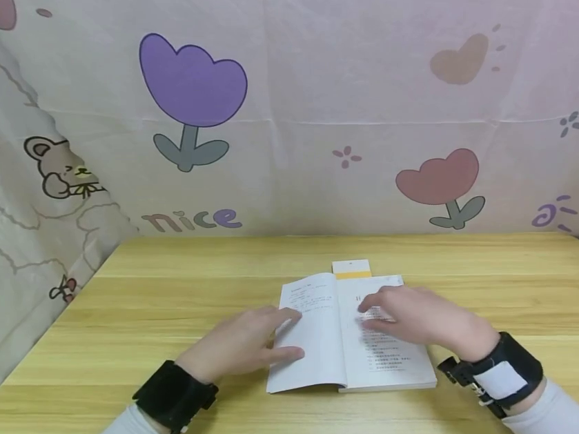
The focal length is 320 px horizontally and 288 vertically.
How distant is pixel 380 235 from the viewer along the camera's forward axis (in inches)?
27.00

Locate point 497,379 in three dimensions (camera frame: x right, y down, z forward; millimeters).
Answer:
(205, 178, 294)

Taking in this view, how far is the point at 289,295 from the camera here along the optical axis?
22.12 inches

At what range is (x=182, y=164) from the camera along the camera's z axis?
0.577 m

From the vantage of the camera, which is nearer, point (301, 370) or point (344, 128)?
point (301, 370)

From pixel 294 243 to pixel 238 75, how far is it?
1.235 ft

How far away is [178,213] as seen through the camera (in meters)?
0.678

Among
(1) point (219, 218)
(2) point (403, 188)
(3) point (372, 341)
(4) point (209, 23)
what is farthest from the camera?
(1) point (219, 218)

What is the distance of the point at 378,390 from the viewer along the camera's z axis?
0.407 metres

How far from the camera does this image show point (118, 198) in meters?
0.661

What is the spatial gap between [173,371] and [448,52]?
1.804 ft

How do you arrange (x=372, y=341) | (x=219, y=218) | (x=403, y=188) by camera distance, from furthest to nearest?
(x=219, y=218) → (x=403, y=188) → (x=372, y=341)

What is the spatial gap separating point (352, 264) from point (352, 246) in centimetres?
6.7

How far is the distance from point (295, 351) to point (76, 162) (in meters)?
0.500

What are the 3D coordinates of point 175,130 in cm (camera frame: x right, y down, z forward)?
(-17.7, -15.1, 52.4)

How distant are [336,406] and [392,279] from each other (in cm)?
24.8

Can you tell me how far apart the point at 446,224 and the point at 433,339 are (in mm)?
390

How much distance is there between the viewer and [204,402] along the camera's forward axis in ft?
1.184

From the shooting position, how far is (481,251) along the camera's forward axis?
61.1 centimetres

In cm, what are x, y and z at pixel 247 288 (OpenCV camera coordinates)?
(-7.8, 14.8, 60.5)

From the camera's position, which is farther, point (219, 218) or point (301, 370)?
point (219, 218)

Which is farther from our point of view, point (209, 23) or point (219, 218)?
point (219, 218)

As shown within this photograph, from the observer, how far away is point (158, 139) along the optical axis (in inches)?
21.39
